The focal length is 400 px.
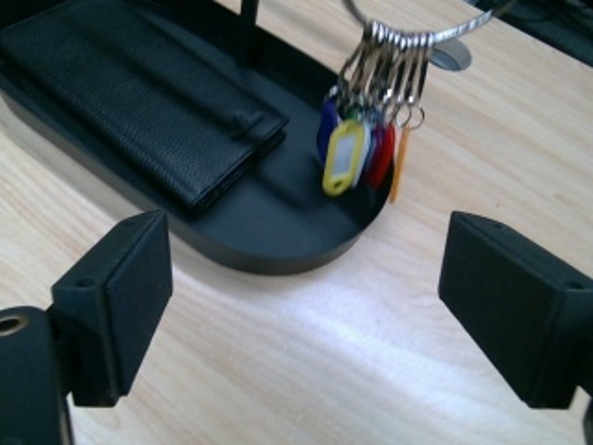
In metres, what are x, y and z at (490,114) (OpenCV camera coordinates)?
(0.160, -0.090, 0.342)

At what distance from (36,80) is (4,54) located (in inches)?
1.32

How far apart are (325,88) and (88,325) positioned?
260 millimetres

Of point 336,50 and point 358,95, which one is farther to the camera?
point 336,50

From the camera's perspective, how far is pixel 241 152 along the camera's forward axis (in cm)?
25.2

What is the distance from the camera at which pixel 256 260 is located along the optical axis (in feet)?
0.724

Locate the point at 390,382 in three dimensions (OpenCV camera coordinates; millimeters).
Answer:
(52, 89, 226)

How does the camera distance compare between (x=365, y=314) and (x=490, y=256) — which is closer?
(x=490, y=256)

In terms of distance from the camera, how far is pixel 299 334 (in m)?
0.228

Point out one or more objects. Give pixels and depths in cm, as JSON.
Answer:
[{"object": "black wallet", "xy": [139, 91], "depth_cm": 25.9}]

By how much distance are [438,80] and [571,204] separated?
14.2cm

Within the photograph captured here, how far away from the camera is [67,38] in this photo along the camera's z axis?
26.6 cm

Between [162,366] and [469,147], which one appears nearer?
[162,366]

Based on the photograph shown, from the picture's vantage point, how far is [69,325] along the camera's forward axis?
0.222 ft

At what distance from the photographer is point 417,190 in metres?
0.291

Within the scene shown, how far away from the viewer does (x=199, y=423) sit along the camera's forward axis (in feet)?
0.649

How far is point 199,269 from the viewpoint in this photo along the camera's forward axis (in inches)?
9.18

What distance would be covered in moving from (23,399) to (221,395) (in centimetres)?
17.0
